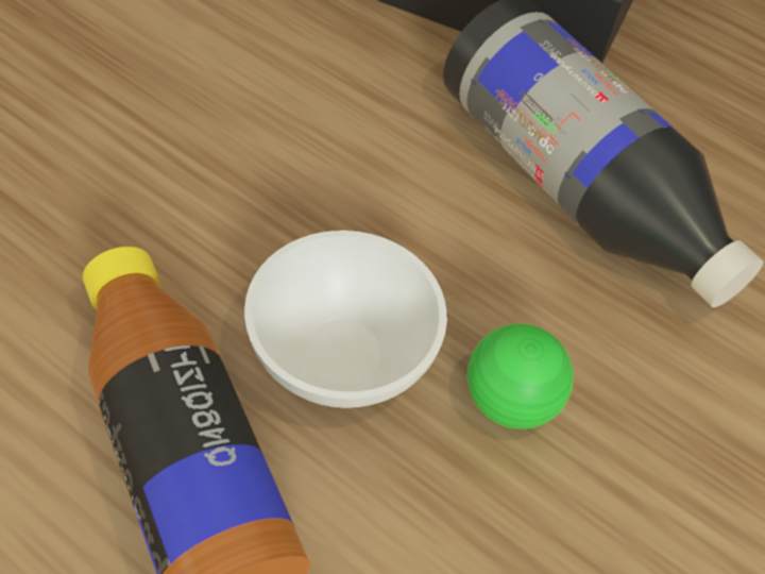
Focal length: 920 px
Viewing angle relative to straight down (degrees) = 36
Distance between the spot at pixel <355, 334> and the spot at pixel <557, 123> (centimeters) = 13.9
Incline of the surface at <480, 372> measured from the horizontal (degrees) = 63
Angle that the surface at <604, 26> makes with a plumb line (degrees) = 0
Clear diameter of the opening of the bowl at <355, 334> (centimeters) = 7.9
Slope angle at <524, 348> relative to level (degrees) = 8
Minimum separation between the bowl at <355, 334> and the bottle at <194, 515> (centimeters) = 1.3
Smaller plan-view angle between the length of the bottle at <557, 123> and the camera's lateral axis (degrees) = 56
